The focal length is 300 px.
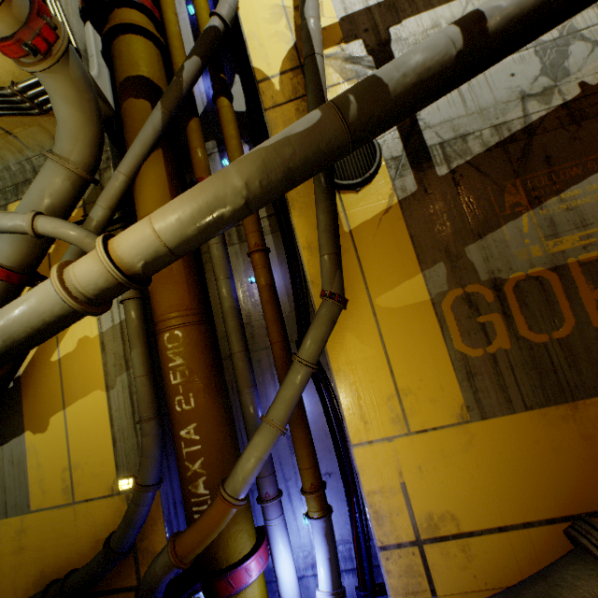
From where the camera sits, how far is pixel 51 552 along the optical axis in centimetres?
380

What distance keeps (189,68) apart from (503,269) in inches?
186

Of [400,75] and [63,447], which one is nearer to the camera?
[400,75]

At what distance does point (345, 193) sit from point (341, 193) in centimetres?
5

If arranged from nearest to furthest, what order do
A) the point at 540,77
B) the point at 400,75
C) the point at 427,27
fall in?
the point at 400,75, the point at 540,77, the point at 427,27

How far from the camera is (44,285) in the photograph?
2941 millimetres

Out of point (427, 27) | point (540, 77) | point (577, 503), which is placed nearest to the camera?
point (577, 503)

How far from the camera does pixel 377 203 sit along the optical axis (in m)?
3.73

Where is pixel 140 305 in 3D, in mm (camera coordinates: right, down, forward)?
(-2054, 79, 3877)

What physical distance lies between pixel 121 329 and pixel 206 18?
4.90m

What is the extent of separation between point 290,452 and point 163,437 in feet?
5.25

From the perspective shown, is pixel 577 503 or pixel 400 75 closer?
pixel 400 75

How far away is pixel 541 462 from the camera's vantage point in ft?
10.1

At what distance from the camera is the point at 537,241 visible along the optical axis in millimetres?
3361

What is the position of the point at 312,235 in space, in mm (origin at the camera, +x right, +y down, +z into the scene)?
(173, -804, 3811)

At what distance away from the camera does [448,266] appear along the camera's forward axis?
3484mm

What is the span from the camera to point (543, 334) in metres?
3.22

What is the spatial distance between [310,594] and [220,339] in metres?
3.35

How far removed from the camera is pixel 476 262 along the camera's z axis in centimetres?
344

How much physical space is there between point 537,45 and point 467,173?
1838 millimetres

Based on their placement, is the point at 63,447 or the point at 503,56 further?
the point at 63,447

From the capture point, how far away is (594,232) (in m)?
3.28

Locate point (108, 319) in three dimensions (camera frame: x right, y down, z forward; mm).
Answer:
(-2628, 278, 4133)
